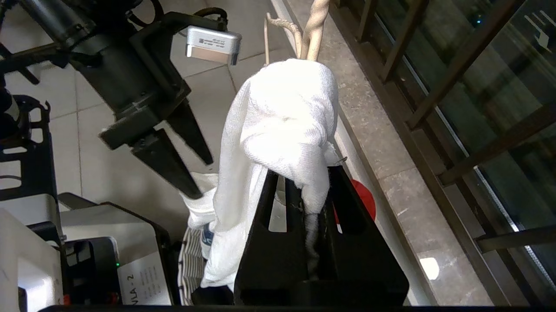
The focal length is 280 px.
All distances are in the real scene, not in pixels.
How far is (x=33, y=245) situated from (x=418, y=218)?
0.648 m

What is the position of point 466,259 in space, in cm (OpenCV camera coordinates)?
(36.4, 20.2, 53.9)

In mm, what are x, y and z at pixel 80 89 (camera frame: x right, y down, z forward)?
(-815, -274, 1148)

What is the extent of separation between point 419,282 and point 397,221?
128 millimetres

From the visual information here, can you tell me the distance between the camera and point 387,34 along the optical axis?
0.616 meters

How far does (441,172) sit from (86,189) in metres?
1.089

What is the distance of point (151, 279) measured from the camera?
1.835ft

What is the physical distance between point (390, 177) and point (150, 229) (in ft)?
1.796

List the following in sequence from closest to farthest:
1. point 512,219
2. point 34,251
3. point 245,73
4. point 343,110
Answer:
1. point 34,251
2. point 512,219
3. point 343,110
4. point 245,73

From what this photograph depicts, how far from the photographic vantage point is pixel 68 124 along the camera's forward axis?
1.093m

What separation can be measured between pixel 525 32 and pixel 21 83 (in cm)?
166.9

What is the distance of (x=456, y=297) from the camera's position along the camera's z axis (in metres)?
0.519

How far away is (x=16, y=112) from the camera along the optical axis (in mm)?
515

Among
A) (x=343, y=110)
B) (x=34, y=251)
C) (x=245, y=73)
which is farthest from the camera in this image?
(x=245, y=73)

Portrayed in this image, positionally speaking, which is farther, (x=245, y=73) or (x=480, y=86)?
(x=245, y=73)

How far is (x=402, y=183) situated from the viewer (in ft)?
2.006

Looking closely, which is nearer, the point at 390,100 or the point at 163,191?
the point at 390,100

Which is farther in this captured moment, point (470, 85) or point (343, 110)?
point (343, 110)

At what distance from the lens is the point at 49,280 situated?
41.6cm

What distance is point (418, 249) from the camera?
0.560m

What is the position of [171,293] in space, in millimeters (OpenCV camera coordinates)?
(-209, 269, 545)

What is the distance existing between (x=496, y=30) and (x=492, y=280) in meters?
0.413

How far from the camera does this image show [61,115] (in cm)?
111.4
